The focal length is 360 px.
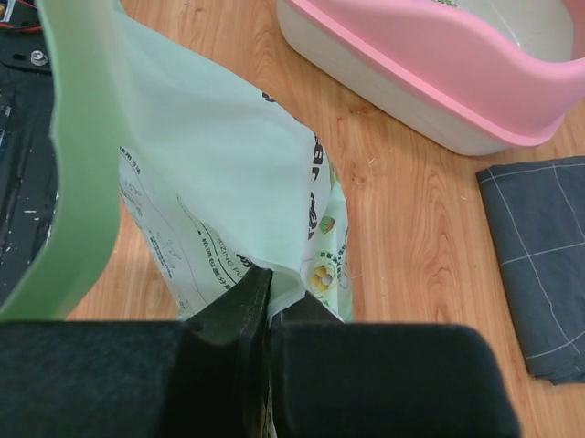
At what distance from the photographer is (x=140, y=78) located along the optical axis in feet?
0.417

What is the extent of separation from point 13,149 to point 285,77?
279 mm

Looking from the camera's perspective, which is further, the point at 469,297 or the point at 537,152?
the point at 537,152

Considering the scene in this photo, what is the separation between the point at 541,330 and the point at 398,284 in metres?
0.155

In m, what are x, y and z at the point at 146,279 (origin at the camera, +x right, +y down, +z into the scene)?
(-0.125, 0.055, 0.308)

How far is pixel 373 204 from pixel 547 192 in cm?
21.9

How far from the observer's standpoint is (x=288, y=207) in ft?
0.379

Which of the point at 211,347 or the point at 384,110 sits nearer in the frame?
the point at 211,347

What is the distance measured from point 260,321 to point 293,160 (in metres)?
0.062

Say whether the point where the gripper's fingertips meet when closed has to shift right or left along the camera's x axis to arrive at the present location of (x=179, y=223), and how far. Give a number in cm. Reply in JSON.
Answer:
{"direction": "left", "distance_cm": 3.8}

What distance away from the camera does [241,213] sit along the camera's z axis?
115 mm

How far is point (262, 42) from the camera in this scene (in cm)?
41.6

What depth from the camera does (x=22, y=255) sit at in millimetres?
291

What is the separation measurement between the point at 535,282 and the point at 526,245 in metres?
0.042

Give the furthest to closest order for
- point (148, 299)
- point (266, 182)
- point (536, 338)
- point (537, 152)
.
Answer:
point (537, 152) > point (536, 338) > point (148, 299) > point (266, 182)

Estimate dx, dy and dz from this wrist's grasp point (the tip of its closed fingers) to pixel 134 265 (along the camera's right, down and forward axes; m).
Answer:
(-0.129, 0.023, 0.161)

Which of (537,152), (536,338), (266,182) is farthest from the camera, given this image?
(537,152)

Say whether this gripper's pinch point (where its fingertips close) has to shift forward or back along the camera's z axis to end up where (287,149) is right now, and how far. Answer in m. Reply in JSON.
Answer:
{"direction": "back", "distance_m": 0.022}

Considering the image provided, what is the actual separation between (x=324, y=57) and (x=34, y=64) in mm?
288

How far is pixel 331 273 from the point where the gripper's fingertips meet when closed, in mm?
100

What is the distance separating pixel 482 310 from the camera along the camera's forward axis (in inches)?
14.92

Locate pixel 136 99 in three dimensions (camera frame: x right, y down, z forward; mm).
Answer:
(-55, -42, 126)

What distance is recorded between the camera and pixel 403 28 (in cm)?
31.7

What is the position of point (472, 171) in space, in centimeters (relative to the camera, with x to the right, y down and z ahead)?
(22.4, -5.6, 43.4)

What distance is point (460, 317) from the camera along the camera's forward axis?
0.371 m

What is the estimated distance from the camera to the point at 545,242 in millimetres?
397

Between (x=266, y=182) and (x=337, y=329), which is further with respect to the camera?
(x=266, y=182)
